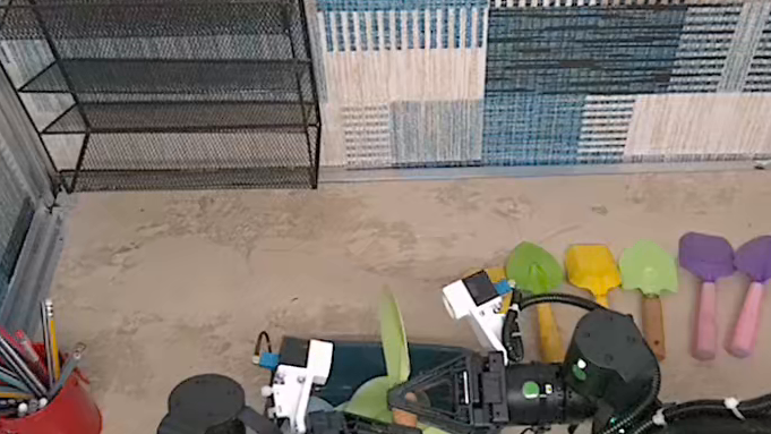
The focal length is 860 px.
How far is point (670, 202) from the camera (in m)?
1.204
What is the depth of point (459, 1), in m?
1.067
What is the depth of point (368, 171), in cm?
125.9
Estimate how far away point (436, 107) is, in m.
1.199
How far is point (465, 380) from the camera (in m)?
0.753
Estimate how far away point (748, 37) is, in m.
1.115
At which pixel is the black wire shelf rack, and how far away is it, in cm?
(133, 58), 111.0 cm
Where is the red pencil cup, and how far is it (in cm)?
(75, 411), 98.1 cm
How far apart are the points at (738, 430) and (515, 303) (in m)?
0.253
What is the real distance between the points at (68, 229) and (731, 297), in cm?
90.1
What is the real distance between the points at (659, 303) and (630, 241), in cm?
10.5
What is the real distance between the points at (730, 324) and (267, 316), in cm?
57.1
